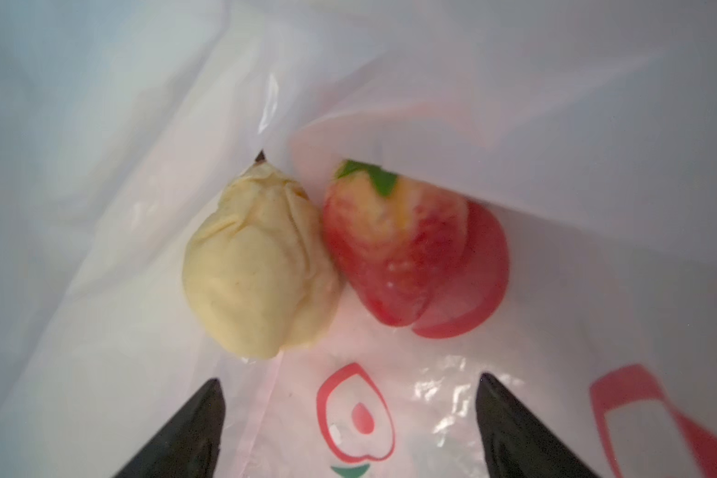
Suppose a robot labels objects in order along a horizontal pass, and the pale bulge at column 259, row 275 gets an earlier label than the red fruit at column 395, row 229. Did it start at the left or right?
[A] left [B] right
A
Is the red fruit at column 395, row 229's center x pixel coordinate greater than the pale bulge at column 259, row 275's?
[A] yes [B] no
A
